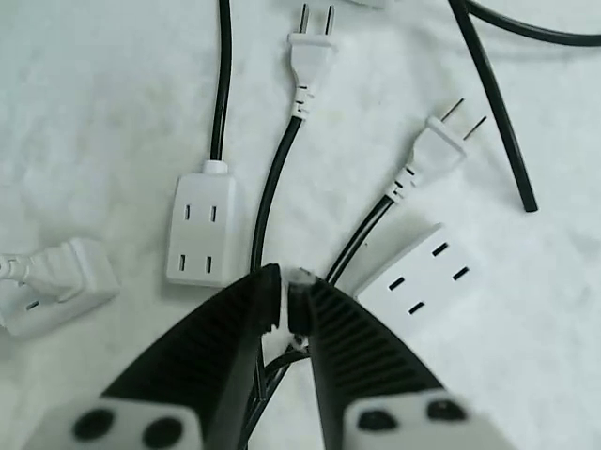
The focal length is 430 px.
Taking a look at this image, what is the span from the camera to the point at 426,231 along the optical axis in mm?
185

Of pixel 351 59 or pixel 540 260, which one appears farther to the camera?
pixel 351 59

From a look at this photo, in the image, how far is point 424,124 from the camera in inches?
7.56

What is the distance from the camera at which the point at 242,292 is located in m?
0.12

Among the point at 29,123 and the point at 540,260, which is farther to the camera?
the point at 29,123

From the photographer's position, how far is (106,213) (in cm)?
21.2

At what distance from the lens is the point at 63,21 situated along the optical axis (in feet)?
0.79

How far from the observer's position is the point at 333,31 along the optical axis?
20.6cm

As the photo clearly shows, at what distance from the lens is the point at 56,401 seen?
0.20 m

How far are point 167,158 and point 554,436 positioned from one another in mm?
205

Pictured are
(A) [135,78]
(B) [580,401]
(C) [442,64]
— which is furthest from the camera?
(A) [135,78]

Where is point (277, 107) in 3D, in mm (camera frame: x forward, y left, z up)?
(205, 9, 54)

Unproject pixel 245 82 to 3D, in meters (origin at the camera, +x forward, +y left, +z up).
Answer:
(0.210, 0.024, 0.067)

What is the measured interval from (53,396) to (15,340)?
34 millimetres

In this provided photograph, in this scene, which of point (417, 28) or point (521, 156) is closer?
point (521, 156)

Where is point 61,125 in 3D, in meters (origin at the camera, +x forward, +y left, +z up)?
(0.227, 0.124, 0.050)

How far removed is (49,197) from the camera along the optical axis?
0.725 feet

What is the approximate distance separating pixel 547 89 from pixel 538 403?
13.1 cm

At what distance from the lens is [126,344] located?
7.88 inches

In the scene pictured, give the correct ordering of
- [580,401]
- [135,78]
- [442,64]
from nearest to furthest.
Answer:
[580,401], [442,64], [135,78]

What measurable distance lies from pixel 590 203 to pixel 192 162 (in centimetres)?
17.6

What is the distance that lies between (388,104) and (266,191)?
0.07 meters
